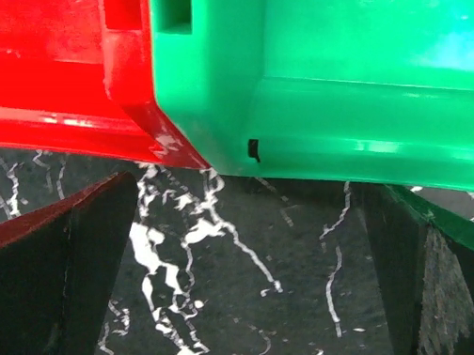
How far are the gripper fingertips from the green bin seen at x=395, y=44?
72 millimeters.
